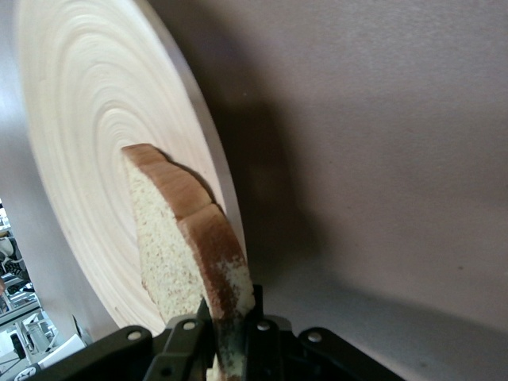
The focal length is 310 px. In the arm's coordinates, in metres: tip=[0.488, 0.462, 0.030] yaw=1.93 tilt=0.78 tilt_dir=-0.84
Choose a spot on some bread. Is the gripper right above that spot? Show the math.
Bread: pixel (179, 241)
Where the gripper would land: (272, 276)
Gap right in the picture ≈ -0.005 m
Gap up in the picture ≈ 0.048 m
Picture right, in the arm's axes = (cos(yaw), sin(yaw)) = (cos(1.93), sin(1.93)) = (-0.352, 0.936)
Picture up, in the arm's axes = (-sin(yaw), cos(yaw)) = (-0.936, -0.352)
Move = gap right × picture right + gap up × picture up = -0.005 × (-0.352, 0.936) + 0.048 × (-0.936, -0.352) = (-0.043, -0.022) m
Target = tip + move = (0.488, 0.462) + (-0.043, -0.022) = (0.445, 0.440) m
Distance to move = √((-0.043)² + (-0.022)²) = 0.048 m
Lined up (within 0.02 m)? 0.048 ≥ 0.02, so no
